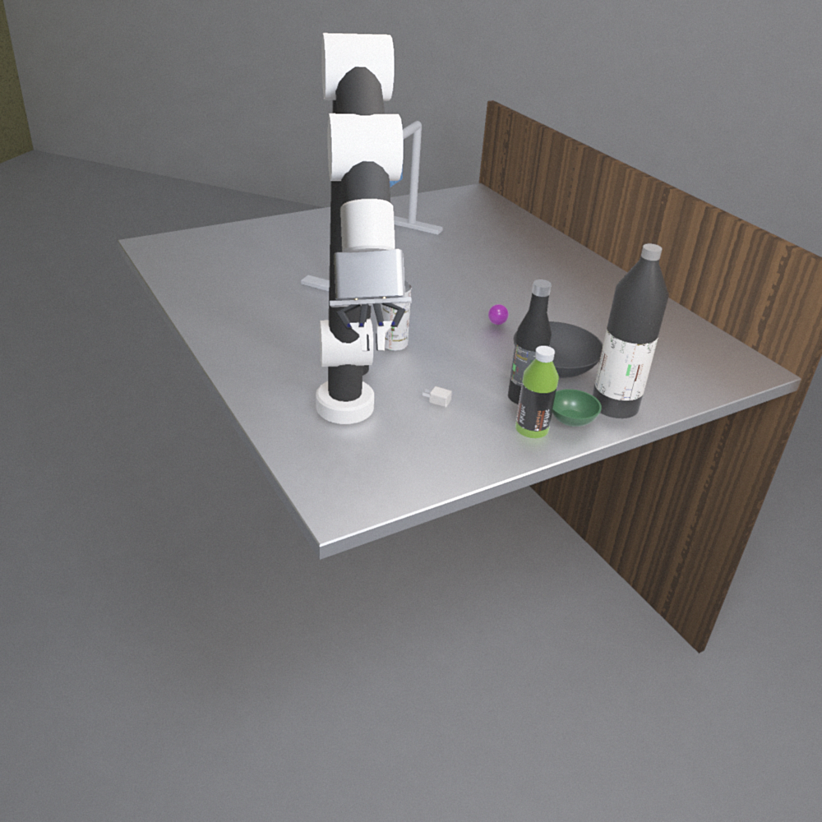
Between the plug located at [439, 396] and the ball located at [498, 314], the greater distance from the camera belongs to the ball.
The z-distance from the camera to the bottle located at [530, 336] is 144 cm.
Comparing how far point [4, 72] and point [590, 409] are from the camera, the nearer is point [590, 409].
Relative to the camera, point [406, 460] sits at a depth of 138 cm.
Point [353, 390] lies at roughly 143 cm from the camera.
